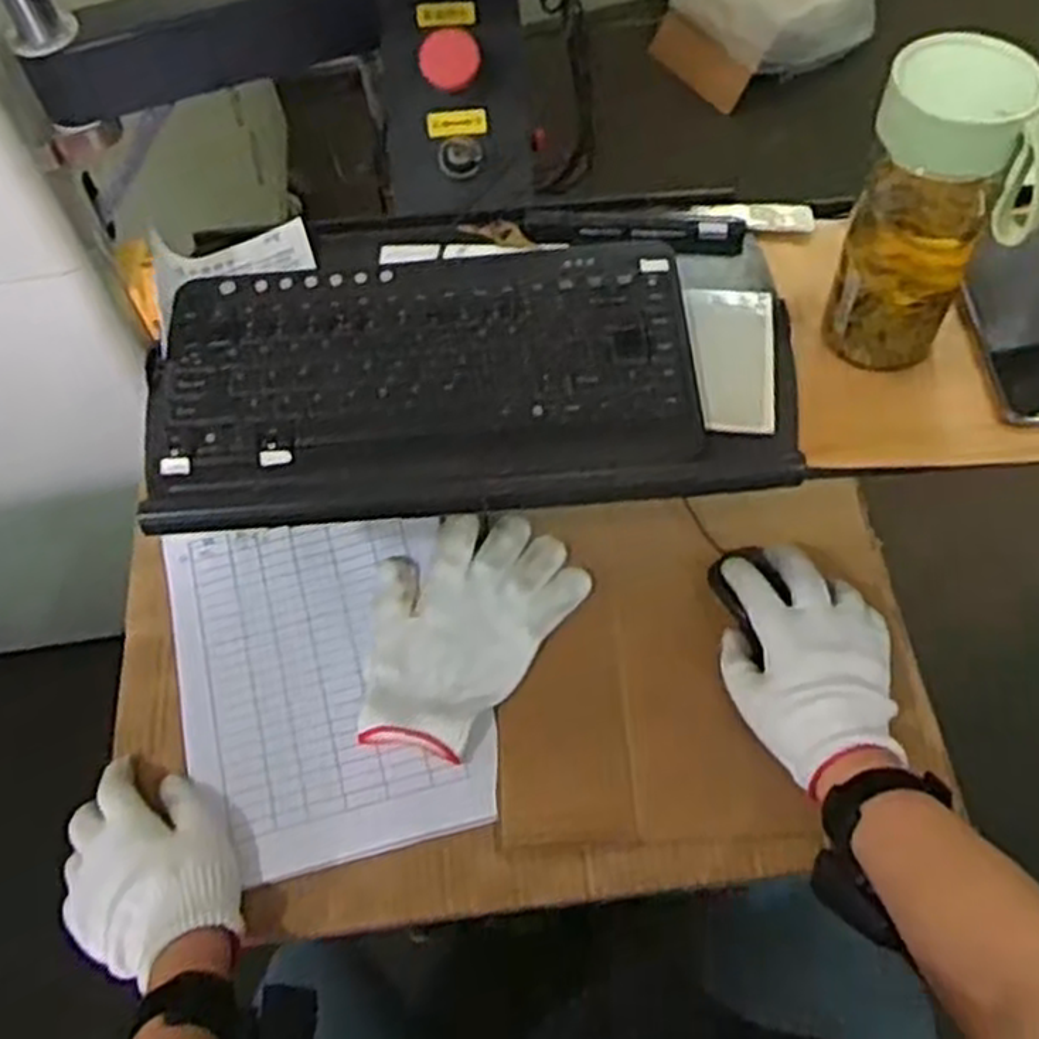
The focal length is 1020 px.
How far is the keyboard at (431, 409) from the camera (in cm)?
61.9
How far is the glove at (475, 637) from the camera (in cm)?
73.7
